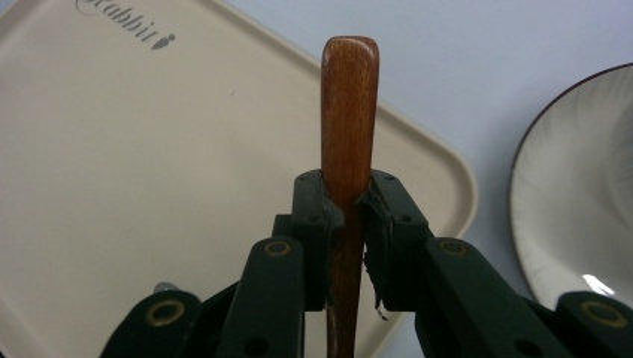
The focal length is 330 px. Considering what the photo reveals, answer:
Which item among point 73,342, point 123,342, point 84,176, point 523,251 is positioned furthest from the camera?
point 84,176

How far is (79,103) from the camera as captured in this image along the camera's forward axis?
0.248 meters

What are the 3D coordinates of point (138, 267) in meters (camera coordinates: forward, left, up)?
(0.214, 0.118, -0.059)

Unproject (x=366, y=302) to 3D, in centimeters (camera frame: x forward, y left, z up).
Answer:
(19.4, -3.0, -7.4)

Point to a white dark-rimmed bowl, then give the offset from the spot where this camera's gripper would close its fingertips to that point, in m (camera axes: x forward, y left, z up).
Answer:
(578, 194), offset (0.077, -0.145, -0.003)

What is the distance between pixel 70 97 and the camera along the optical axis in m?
0.250

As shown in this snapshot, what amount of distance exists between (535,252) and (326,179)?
0.511 feet

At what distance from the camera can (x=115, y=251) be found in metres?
0.219

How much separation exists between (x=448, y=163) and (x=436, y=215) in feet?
0.110

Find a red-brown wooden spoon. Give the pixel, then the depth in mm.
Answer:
(348, 112), 86 mm

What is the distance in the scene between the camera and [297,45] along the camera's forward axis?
240 millimetres

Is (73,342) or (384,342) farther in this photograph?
(73,342)

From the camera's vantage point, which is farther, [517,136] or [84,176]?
[84,176]

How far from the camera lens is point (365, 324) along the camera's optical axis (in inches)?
7.54

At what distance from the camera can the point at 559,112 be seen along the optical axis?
18.2 centimetres

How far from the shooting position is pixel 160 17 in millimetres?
257

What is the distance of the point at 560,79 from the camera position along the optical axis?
21.4cm

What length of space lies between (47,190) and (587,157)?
1.183ft

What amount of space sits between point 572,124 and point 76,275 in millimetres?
329
